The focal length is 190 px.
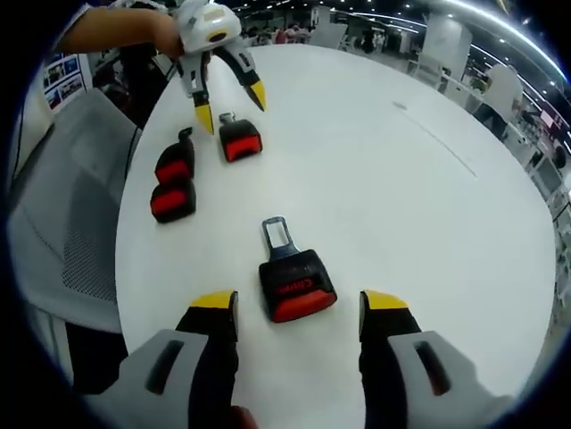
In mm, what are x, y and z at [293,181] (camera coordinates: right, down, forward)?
(3, -41, 235)

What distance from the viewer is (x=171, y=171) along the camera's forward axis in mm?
191

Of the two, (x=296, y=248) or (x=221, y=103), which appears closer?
(x=296, y=248)

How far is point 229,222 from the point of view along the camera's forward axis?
19.8 cm

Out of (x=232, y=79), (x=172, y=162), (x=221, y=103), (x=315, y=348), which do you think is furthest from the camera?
(x=232, y=79)

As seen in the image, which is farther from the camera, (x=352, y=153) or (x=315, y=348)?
(x=352, y=153)

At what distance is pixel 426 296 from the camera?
0.481 ft

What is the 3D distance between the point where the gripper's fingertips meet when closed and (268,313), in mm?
37

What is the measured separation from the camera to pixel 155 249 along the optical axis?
17.4 cm

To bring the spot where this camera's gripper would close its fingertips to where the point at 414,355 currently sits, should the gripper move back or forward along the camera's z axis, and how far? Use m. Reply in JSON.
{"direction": "back", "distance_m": 0.082}

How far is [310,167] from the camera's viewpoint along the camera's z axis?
25.2 cm

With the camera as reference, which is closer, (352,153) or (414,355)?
(414,355)

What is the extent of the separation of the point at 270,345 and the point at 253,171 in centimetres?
20.6

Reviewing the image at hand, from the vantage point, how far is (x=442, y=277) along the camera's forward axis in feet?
0.514

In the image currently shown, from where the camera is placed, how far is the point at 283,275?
0.139 meters

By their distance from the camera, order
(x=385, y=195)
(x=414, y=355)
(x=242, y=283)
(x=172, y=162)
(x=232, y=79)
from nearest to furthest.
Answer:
1. (x=414, y=355)
2. (x=242, y=283)
3. (x=172, y=162)
4. (x=385, y=195)
5. (x=232, y=79)

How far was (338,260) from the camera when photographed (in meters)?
0.174

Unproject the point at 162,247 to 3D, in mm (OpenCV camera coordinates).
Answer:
(-144, 36, 176)

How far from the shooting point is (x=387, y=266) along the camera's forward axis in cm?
16.9

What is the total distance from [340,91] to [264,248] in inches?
17.59

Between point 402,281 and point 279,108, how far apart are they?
1.197 ft

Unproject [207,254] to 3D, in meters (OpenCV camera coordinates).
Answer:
(-0.084, 0.040, 0.175)

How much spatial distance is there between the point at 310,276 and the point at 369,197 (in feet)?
0.450

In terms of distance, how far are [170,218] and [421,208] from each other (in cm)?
31.7

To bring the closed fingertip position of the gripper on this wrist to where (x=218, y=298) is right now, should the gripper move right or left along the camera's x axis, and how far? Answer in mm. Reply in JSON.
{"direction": "left", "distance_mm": 44}

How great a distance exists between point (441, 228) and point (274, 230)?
0.220 m

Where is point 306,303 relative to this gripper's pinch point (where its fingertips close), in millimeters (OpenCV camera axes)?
(8, 4, 4)
